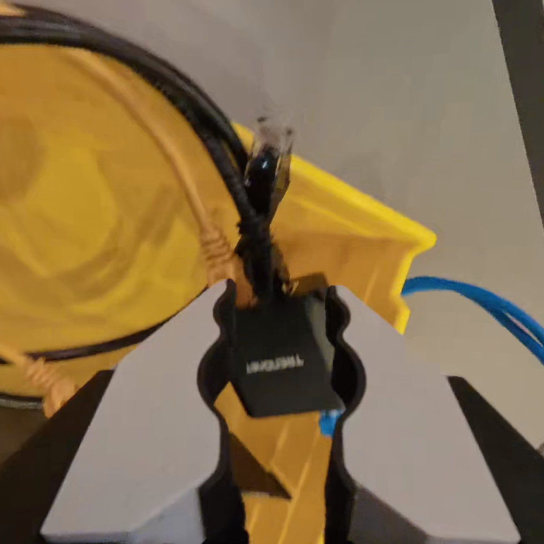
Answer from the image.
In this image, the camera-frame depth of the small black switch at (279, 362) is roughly 16.4 centimeters.
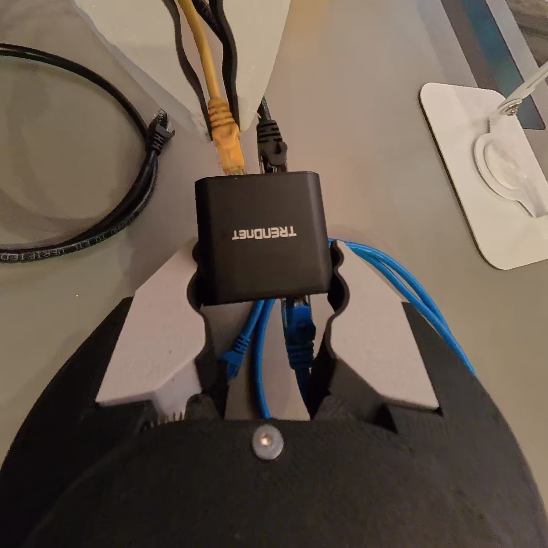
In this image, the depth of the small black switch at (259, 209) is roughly 10.3 centimeters.
